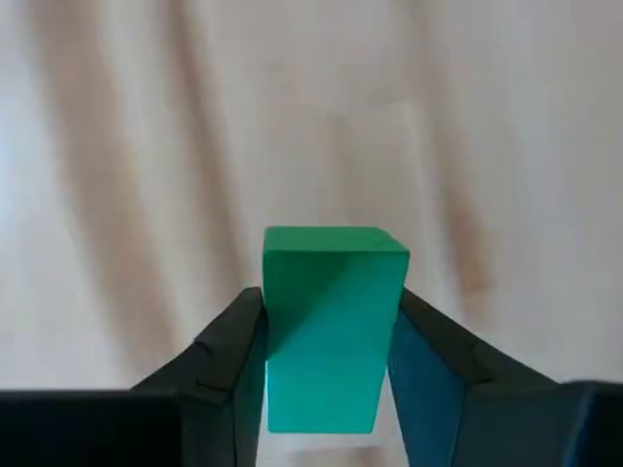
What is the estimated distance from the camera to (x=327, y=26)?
178 millimetres

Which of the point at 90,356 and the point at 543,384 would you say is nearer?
the point at 543,384

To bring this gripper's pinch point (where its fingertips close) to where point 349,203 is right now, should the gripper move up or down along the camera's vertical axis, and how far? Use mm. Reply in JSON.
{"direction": "up", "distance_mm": 34}

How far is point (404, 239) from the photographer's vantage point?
18.6 cm

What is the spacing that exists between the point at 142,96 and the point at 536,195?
0.590 feet

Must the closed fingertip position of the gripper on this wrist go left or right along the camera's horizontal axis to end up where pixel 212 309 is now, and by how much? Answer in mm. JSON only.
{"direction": "left", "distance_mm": 53}

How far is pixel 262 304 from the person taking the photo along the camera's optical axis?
0.094 meters

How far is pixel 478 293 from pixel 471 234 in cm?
2.6

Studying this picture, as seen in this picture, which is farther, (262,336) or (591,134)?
(591,134)

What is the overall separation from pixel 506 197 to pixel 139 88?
172mm

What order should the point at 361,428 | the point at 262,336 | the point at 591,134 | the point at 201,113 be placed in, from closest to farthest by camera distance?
1. the point at 262,336
2. the point at 361,428
3. the point at 591,134
4. the point at 201,113

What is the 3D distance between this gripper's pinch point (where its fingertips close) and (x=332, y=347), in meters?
0.012

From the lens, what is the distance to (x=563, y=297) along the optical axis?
0.179 meters

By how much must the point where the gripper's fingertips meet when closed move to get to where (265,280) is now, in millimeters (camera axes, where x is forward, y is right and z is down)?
(-17, -14, -10)

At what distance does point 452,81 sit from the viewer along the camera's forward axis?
0.571ft

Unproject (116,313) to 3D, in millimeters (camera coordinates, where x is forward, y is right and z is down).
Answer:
(214, -103, 42)

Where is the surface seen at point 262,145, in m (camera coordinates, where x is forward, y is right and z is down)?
(0.190, -0.022, -0.040)

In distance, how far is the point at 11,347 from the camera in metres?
0.229

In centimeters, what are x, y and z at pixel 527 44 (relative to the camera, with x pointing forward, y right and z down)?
(16.8, 8.4, -7.3)

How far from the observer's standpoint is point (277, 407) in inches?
4.18

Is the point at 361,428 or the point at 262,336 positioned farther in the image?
the point at 361,428

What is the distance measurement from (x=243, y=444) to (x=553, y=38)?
7.08 inches

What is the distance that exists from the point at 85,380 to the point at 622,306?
261 millimetres

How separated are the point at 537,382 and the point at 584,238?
0.443 ft

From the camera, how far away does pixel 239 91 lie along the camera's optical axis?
188 mm

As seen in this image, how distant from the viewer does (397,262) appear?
92 millimetres

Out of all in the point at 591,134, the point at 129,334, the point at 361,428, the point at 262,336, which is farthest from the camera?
the point at 129,334
